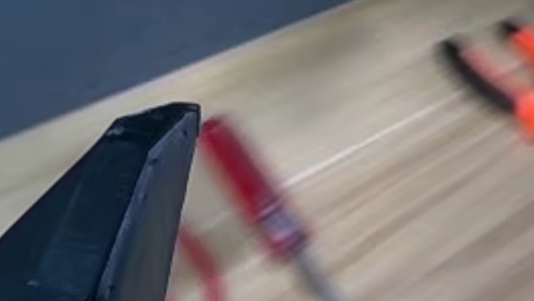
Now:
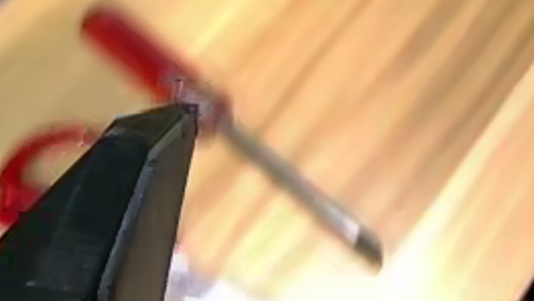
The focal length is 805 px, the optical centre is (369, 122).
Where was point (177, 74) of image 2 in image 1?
[269, 199]
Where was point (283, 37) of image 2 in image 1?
[371, 197]
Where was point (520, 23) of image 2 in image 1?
out of view
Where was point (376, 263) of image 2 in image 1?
out of view
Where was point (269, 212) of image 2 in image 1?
out of view
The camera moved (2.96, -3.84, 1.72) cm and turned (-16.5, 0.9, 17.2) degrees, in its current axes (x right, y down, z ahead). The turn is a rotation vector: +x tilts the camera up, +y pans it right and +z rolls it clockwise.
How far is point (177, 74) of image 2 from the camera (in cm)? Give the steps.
Match in image 1: (269, 199)
Lens distortion: small
With the camera's turn undone = (269, 199) rotated by (16.5, -0.9, -17.2) degrees = (248, -3)
Shift in y = -3 − 74 = -77 px
Pixels from centre = -3 − 122 = -125 px
Depth = (focal length × move down − pixels from centre × move ahead) / shift = (805 × (-3.84) − (-125) × 1.72) / (-77) = (-3091.2 − (-215)) / (-77) = -2876.2 / (-77) = 37.4 cm
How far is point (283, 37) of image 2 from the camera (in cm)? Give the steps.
Match in image 1: (371, 197)
Lens distortion: small
With the camera's turn undone = (371, 197) rotated by (16.5, -0.9, -17.2) degrees = (346, -36)
Shift in y = -36 − 37 = -73 px
Pixels from centre = -36 − 122 = -158 px
Depth = (focal length × move down − pixels from centre × move ahead) / shift = (805 × (-3.84) − (-158) × 1.72) / (-73) = (-3091.2 − (-271.76)) / (-73) = -2819.44 / (-73) = 38.6 cm
